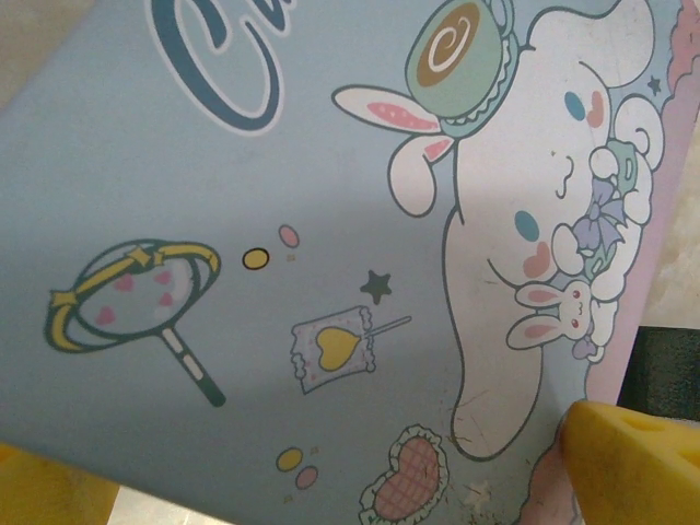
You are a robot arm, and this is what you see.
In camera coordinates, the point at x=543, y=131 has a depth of 93 millimetres.
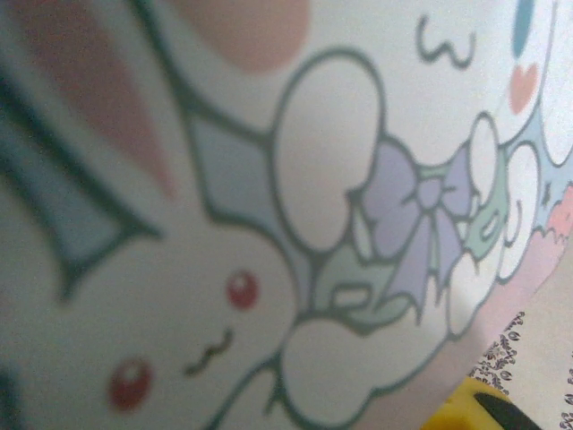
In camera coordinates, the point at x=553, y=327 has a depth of 510 millimetres.
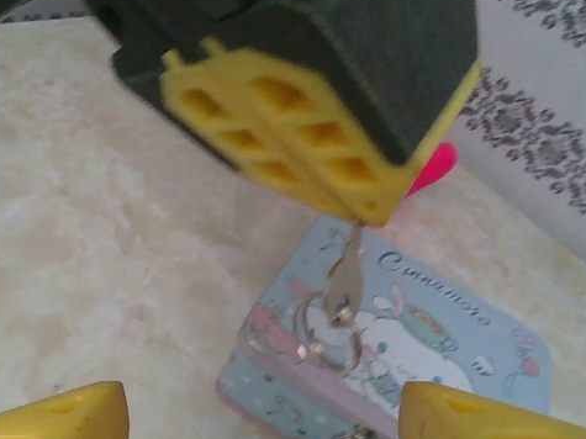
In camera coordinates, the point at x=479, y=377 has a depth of 283 millimetres.
